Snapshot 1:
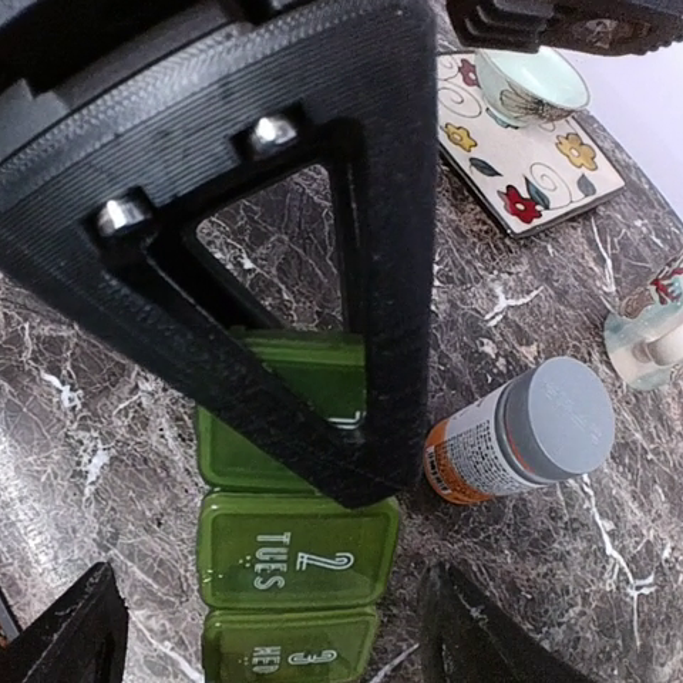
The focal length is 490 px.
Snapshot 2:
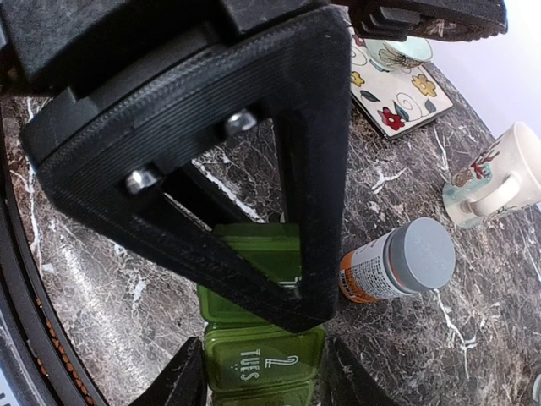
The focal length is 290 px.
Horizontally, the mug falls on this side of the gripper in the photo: right
